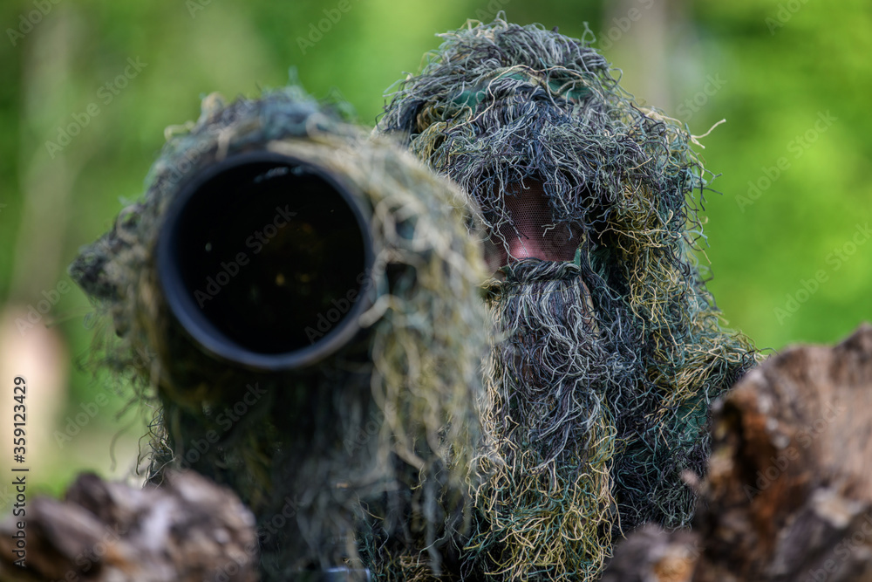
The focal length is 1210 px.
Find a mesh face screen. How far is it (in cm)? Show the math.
Location: (530, 229)
Endpoints: (491, 232), (579, 229)
Apparent size = sqrt((579 - 491)^2 + (232 - 229)^2) = 88 px
Actual size ≈ 8.4 cm
Distance = focal length * actual size / apparent size = 1210 * 8.4 / 88 = 115.5 cm
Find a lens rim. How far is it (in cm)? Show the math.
Location: (196, 314)
Endpoints: (161, 227), (357, 319)
Apparent size = sqrt((357 - 161)^2 + (319 - 227)^2) = 217 px
Actual size ≈ 14.5 cm
Distance = focal length * actual size / apparent size = 1210 * 14.5 / 217 = 80.9 cm
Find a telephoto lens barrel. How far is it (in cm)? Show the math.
Location: (267, 260)
Endpoints: (195, 174), (338, 347)
Apparent size = sqrt((338 - 195)^2 + (347 - 174)^2) = 224 px
Actual size ≈ 16.4 cm
Distance = focal length * actual size / apparent size = 1210 * 16.4 / 224 = 88.6 cm
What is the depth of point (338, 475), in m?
0.85
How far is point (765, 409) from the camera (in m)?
0.83
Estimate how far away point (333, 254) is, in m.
0.92
